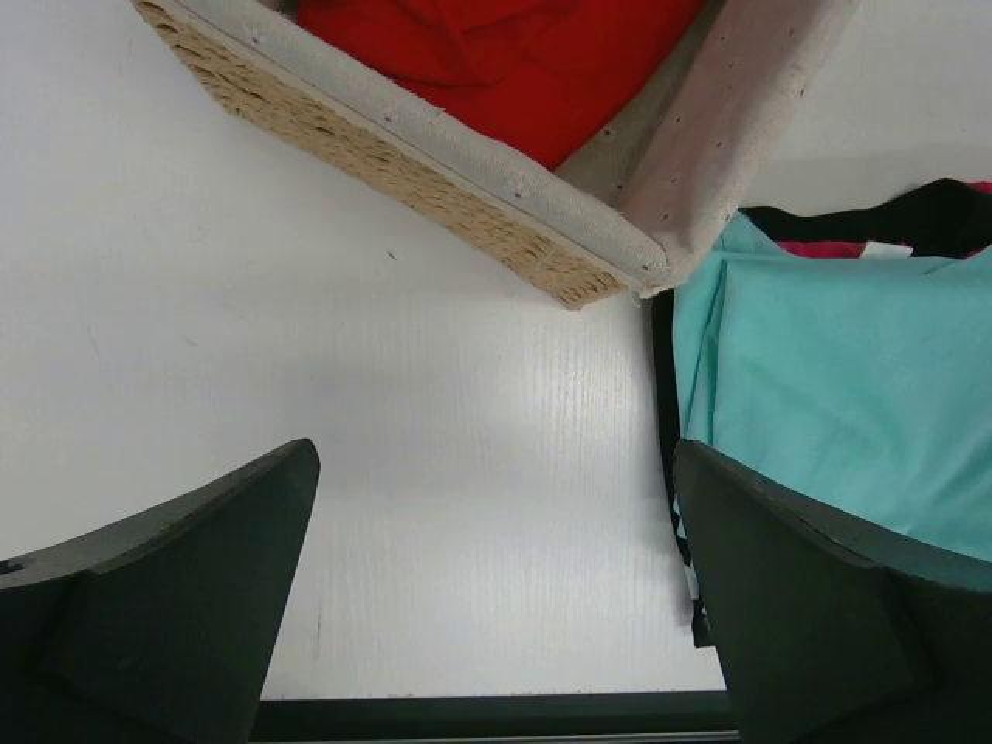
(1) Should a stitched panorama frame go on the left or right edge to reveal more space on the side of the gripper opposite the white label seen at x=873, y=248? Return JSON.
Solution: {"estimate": "left"}
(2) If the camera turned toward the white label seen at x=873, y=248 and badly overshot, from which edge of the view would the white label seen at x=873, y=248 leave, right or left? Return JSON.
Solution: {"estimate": "left"}
